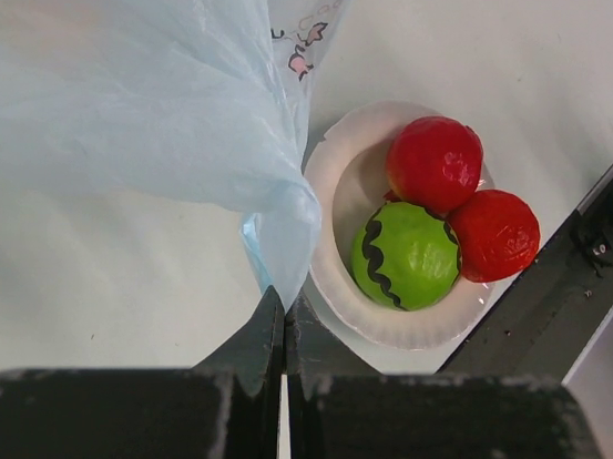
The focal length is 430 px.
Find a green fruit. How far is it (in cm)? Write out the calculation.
Pixel: (405, 248)
Endpoints: (360, 230), (451, 286)
Size in pixels = sqrt((451 - 360)^2 + (286 - 230)^2) = 107 px
Physical size ≈ 7.6 cm
Distance = focal length * physical size / size in pixels = 430 * 7.6 / 107 = 30.5 cm
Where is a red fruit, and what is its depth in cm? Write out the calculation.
Pixel: (435, 157)
Endpoints: (392, 145), (477, 179)
Size in pixels = sqrt((477 - 392)^2 + (179 - 145)^2) = 92 px
Physical size ≈ 7.0 cm
Distance = focal length * physical size / size in pixels = 430 * 7.0 / 92 = 32.7 cm
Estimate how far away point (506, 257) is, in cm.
33.2
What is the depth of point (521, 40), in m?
0.508
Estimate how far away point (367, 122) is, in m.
0.357
